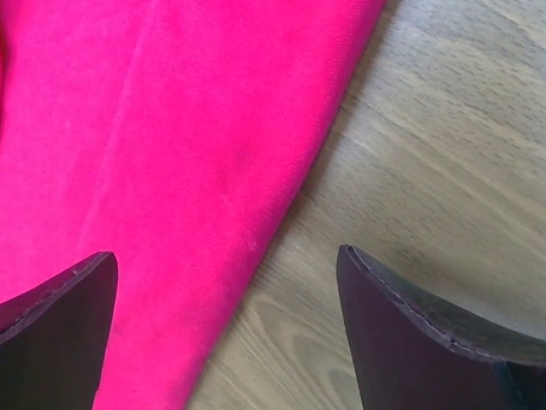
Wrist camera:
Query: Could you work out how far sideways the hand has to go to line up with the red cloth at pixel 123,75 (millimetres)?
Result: That's 47 mm to the left.
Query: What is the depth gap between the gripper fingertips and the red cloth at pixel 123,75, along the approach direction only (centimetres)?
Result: Close to 9.5 cm.
